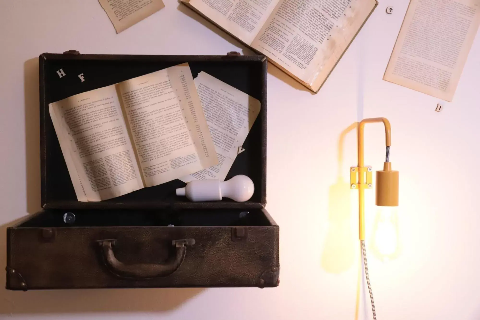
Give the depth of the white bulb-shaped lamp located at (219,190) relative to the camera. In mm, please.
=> Somewhere near 704 millimetres.
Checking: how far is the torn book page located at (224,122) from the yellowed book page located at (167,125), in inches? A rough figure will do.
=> About 4 inches, straight-line.
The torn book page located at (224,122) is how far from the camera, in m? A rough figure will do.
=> Somewhere near 0.75 metres.
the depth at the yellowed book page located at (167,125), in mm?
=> I'd estimate 734 millimetres.
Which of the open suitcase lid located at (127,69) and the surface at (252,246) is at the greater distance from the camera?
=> The open suitcase lid located at (127,69) is further away.
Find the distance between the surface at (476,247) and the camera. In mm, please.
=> It's about 808 millimetres away.
